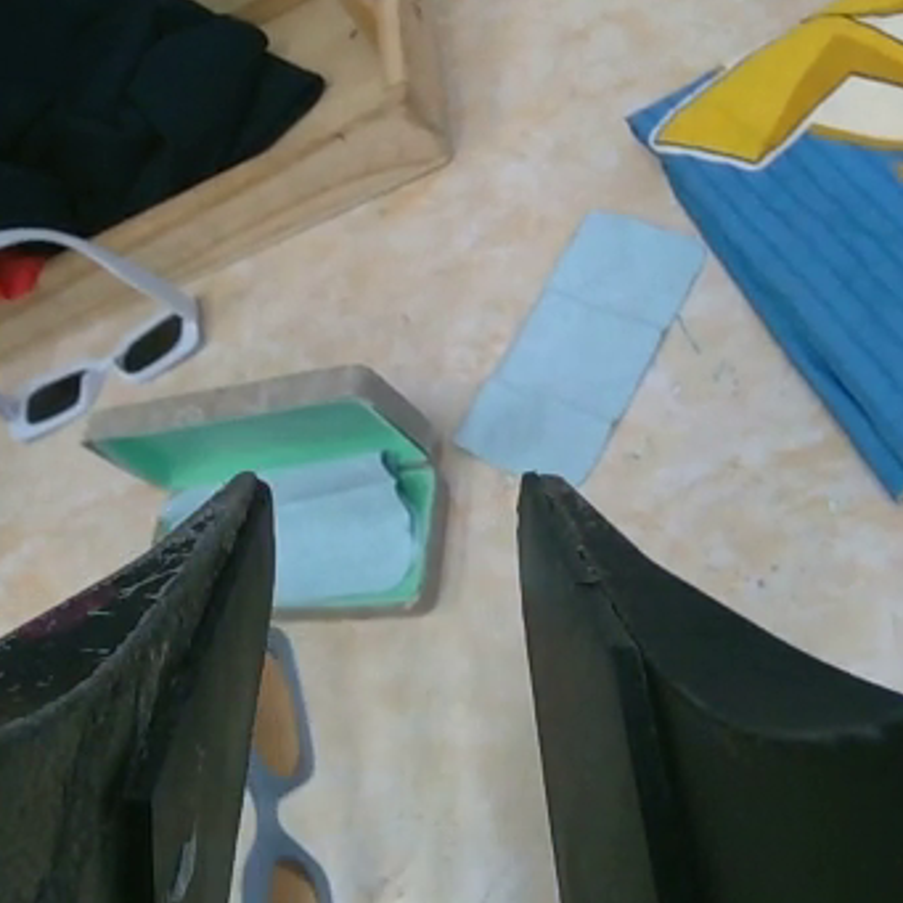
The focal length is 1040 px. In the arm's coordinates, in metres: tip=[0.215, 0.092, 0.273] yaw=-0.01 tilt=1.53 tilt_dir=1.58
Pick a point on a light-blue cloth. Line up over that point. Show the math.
Light-blue cloth: at (565, 382)
Going straight down, the gripper lands at: (789, 848)
Offset right in the image ~ -0.057 m
Offset up in the image ~ 0.200 m
Image right, in the arm's axes = (cos(yaw), sin(yaw)) = (cos(-0.01), sin(-0.01)) = (1.000, -0.010)
Image up, in the arm's axes = (-sin(yaw), cos(yaw)) = (0.010, 1.000)
Move = offset right * image right + offset up * image up = -0.057 * (1.000, -0.010) + 0.200 * (0.010, 1.000) = (-0.055, 0.201) m
Target = tip + move = (0.215, 0.092) + (-0.055, 0.201) = (0.160, 0.293) m
Length of the move = sqrt((-0.055)**2 + 0.201**2) = 0.208 m
Lined up to begin with (within 0.02 m)? 0.208 >= 0.02, so no
